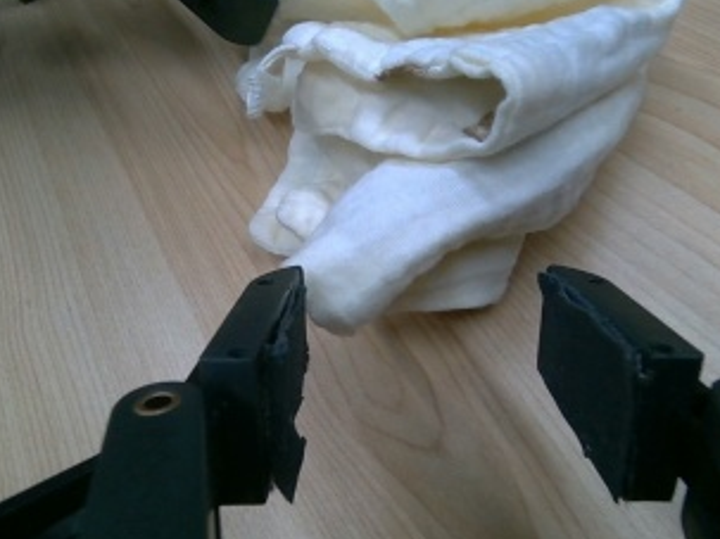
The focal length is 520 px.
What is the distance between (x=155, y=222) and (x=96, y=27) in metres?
0.145

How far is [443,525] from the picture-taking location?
0.112m

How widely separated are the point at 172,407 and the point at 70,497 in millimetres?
16

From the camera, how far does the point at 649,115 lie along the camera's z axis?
0.157m

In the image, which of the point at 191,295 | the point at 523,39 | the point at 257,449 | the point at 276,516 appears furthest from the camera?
the point at 191,295

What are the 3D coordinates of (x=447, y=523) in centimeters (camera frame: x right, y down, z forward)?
(1.9, 5.6, 11.2)

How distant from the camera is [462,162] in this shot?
0.119 m

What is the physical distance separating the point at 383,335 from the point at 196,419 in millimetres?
80

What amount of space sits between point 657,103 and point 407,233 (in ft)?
0.375

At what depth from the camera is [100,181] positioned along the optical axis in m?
0.197

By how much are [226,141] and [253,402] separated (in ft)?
0.476

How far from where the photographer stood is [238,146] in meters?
0.190

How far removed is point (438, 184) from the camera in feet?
0.359

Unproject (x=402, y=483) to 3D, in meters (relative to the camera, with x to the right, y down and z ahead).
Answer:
(0.010, 0.049, 0.118)

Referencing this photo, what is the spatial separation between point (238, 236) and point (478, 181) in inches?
3.27

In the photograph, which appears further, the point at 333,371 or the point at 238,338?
the point at 333,371

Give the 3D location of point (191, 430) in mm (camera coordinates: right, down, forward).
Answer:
(-20, 19, 61)

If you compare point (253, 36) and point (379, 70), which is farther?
point (253, 36)

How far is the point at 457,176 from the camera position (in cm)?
11.6

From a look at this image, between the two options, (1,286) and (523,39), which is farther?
(1,286)

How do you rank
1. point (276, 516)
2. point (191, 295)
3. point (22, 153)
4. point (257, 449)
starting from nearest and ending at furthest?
1. point (257, 449)
2. point (276, 516)
3. point (191, 295)
4. point (22, 153)

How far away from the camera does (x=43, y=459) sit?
143 millimetres

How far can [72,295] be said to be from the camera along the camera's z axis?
0.561 ft
